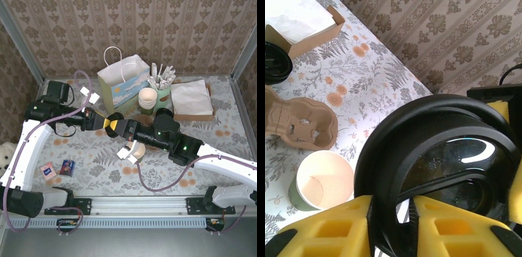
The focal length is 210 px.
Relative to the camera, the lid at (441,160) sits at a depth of 9.0 cm.
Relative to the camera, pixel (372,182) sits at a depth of 9.0 cm.
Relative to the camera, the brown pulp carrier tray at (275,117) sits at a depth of 35.2 cm.
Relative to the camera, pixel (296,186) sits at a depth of 28.7 cm.
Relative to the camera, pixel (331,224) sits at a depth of 7.1 cm.
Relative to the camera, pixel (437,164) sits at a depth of 9.0 cm.
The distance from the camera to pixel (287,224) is 33.6 cm.
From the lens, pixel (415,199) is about 8.5 cm away.
